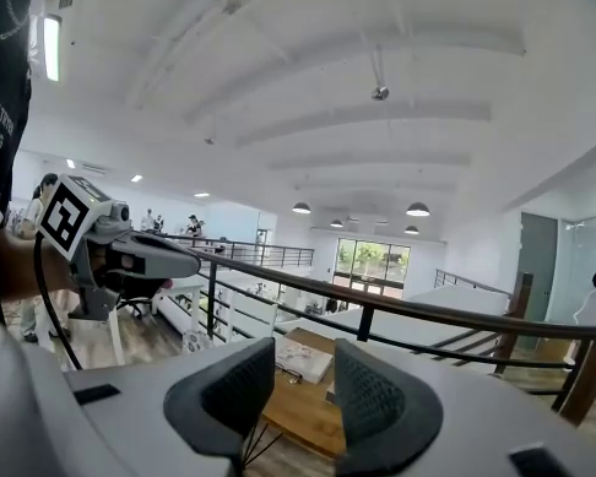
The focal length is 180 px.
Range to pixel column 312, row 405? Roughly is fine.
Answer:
about 48 cm
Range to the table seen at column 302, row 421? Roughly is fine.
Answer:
about 41 cm
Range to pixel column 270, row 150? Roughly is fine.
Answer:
about 504 cm
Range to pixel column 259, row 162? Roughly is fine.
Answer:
about 587 cm
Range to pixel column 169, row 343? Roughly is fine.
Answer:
about 167 cm
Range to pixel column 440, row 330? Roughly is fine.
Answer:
about 181 cm
